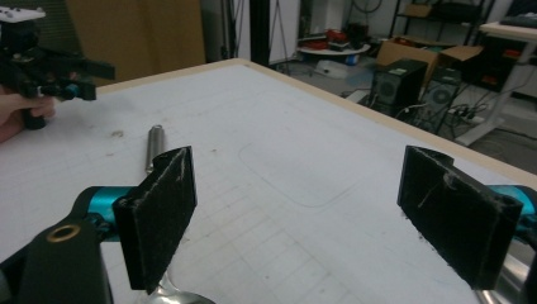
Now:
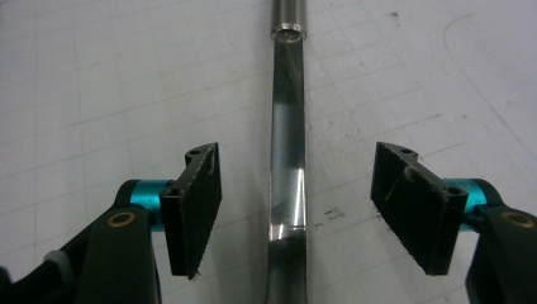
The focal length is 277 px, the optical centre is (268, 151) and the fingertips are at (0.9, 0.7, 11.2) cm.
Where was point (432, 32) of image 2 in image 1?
[233, 154]
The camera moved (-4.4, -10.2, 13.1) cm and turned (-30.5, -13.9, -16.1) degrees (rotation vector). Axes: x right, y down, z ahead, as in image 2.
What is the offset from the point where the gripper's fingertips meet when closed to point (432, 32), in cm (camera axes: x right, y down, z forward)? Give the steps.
Same point in image 1: (233, 154)
Lens distortion: small
Without the rotation = (233, 154) rotated by (30.5, 13.9, 16.1) degrees = (325, -8)
Shift in x = 325 − 432 = -107 px
Pixels from centre = 325 − 268 = 57 px
Depth = (focal length × move right − pixels from centre × move ahead) / shift = (277 × (-4.4) − 57 × 13.1) / (-107) = (-1218.8 − 746.7) / (-107) = -1965.5 / (-107) = 18.4 cm
Right of the camera = (x − centre x) × depth / focal length = (432 − 268) × 18.4 / 277 = 10.9 cm
Down from the camera = (y − centre y) × depth / focal length = (32 − 151) × 18.4 / 277 = -7.9 cm
Offset = (right, down, depth) − fingertips = (10.9, -7.9, 18.4) − (0.9, 0.7, 11.2) = (10.0, -8.6, 7.2) cm
Would the fingertips close on that exact spot? no
